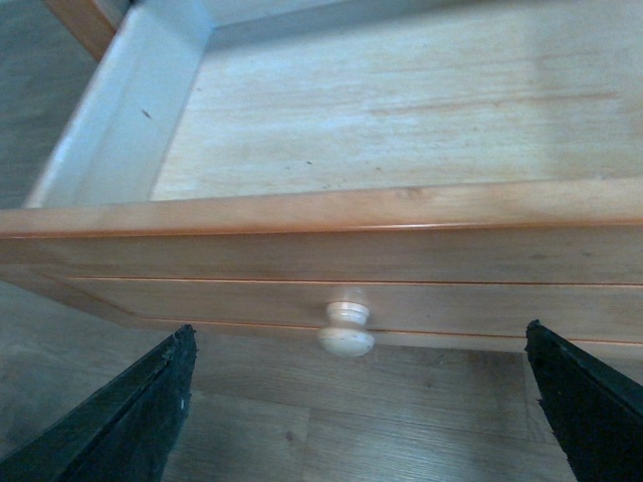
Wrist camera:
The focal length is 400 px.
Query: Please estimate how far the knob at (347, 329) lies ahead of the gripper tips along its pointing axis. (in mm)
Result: 49 millimeters in the pointing direction.
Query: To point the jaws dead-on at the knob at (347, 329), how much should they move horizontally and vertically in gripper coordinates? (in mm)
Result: Move the gripper 2 millimeters to the right and 42 millimeters down.
